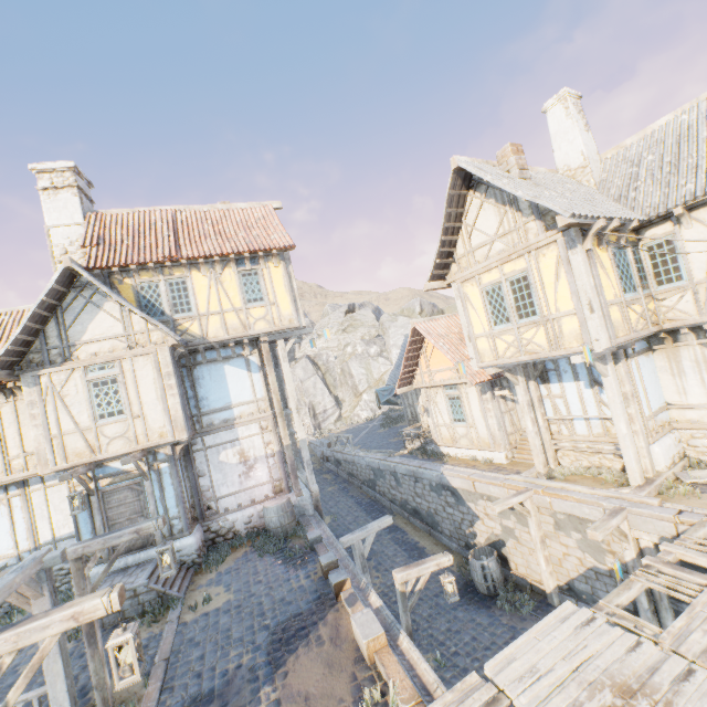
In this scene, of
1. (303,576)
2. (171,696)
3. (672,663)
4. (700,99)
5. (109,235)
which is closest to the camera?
(672,663)

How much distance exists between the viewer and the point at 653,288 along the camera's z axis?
9.88 meters

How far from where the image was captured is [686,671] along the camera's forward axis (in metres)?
4.39

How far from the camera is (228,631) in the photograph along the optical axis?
7.66 meters

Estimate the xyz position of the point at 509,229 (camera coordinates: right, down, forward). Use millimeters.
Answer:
(4336, -3447, 9805)

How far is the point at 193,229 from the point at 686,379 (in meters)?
17.1

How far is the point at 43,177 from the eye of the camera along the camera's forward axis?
1293 centimetres

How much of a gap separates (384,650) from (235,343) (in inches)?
403

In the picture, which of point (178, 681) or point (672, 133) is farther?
point (672, 133)

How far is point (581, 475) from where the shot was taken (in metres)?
11.1

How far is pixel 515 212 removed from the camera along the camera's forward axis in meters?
9.62

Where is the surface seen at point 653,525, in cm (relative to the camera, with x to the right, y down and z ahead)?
(683, 391, 805)

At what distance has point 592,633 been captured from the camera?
5.27 m

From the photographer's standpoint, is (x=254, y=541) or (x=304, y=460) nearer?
(x=254, y=541)

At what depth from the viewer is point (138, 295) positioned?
1183cm

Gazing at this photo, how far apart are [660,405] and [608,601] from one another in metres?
7.06

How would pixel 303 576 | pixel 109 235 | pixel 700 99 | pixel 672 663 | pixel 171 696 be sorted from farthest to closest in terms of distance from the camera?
pixel 109 235 → pixel 700 99 → pixel 303 576 → pixel 171 696 → pixel 672 663

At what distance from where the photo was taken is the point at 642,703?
417 cm

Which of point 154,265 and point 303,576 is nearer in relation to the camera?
point 303,576

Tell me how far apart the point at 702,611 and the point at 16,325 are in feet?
63.5

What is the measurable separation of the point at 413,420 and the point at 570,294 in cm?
1467

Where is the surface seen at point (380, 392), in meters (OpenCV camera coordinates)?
(1.98, 2.86, 25.81)

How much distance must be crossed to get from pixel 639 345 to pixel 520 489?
550 centimetres
